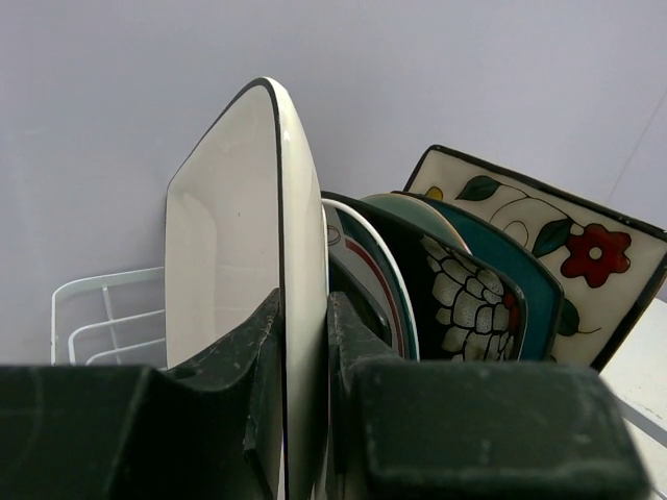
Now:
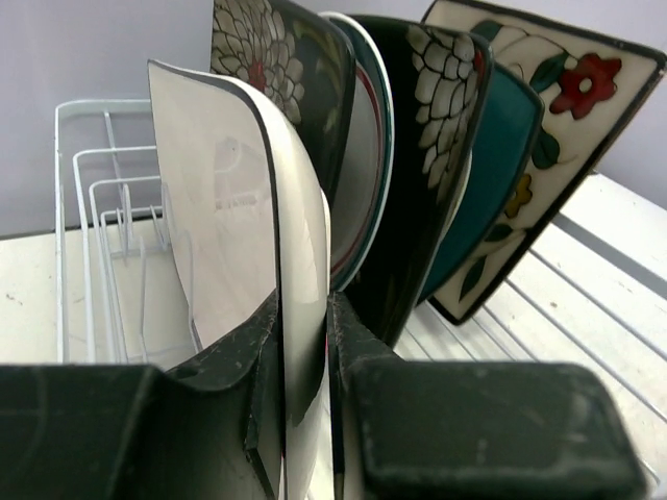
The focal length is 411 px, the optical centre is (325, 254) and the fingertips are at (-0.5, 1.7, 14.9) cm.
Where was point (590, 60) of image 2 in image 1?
[596, 230]
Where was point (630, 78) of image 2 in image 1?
[642, 255]
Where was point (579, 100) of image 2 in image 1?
[592, 268]
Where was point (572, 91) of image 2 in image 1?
[582, 256]
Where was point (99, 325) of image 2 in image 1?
out of view
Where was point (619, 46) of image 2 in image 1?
[625, 222]
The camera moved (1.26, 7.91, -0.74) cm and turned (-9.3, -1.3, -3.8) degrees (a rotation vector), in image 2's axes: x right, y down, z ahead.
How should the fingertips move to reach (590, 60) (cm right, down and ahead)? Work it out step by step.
Match in image 1: (596, 230)
Lens distortion: small
Without the rotation = (596, 230) rotated by (9.3, 1.3, 3.8) degrees = (618, 180)
Disparity in y = 180 - 60 = 120 px
Pixels from centre = 180 - 254 = -74 px
Depth = (focal length * move down - pixels from centre * move ahead) / disparity = (411 * 7.91 - (-74) * (-0.74)) / 120 = (3251.01 - 54.76) / 120 = 3196.25 / 120 = 26.6 cm
Right of the camera ~ 17.4 cm
Down from the camera ~ -12.8 cm
Offset = (right, down, depth) - fingertips = (17.4, -12.8, 26.6) - (-0.5, 1.7, 14.9) = (17.9, -14.5, 11.7) cm
Is that point where the fingertips would close? no
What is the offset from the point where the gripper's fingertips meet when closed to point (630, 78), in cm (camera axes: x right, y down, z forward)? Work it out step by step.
Match in image 1: (642, 255)
Lens distortion: small
Without the rotation = (642, 255) rotated by (9.3, 1.3, 3.8) degrees = (661, 209)
Disparity in y = 209 - 78 = 131 px
Pixels from centre = 209 - 254 = -45 px
Depth = (focal length * move down - pixels from centre * move ahead) / disparity = (411 * 7.91 - (-45) * (-0.74)) / 131 = (3251.01 - 33.3) / 131 = 3217.71 / 131 = 24.6 cm
Right of the camera ~ 18.5 cm
Down from the camera ~ -10.7 cm
Offset = (right, down, depth) - fingertips = (18.5, -10.7, 24.6) - (-0.5, 1.7, 14.9) = (19.0, -12.4, 9.7) cm
Is that point where the fingertips would close? no
